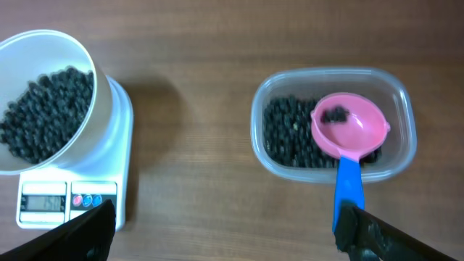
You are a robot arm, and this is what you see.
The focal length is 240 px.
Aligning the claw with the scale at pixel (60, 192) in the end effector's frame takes 22.7 centimetres left and 13.4 centimetres down.
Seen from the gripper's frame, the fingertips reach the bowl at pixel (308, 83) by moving 8.9 centimetres right, 0.8 centimetres up and 19.5 centimetres forward.
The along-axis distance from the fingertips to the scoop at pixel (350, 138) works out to 17.6 centimetres.
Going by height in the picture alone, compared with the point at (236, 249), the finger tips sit higher.
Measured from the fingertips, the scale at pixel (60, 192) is 31.6 centimetres away.
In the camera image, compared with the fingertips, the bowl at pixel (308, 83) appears higher.
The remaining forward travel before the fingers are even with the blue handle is 10.0 centimetres.
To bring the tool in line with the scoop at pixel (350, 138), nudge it right.
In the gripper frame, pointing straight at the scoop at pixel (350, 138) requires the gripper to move down.
